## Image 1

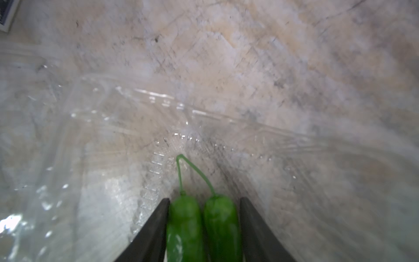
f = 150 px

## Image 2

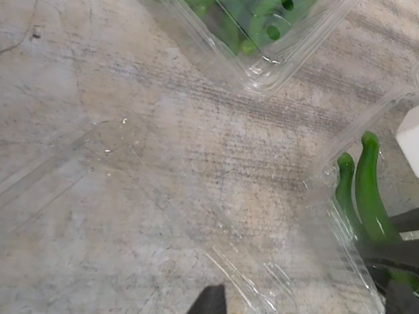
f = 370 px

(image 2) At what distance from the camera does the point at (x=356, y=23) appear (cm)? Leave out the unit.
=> 31.8
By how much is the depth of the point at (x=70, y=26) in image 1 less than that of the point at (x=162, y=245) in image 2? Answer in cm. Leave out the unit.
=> 10.3
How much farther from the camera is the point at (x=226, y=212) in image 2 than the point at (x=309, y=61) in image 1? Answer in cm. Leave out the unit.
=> 13.1
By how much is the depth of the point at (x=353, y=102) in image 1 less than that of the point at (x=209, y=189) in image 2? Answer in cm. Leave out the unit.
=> 13.5
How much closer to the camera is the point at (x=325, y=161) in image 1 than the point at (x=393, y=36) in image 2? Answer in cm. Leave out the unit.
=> 23.7
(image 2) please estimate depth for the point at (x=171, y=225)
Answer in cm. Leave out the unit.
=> 22.6
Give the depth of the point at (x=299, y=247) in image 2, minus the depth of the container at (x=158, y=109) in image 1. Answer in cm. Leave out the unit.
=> 14.4
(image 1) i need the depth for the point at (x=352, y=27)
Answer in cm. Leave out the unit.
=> 10.9
